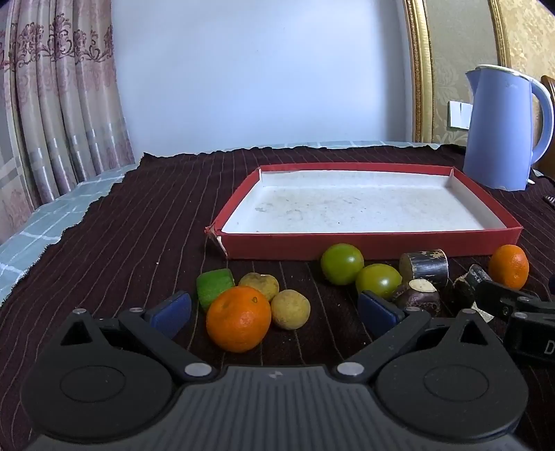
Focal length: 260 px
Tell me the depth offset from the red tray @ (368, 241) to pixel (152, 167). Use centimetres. 42.0 cm.
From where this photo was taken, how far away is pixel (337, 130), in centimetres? 88.3 cm.
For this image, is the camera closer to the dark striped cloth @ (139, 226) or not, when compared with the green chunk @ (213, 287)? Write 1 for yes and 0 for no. 0
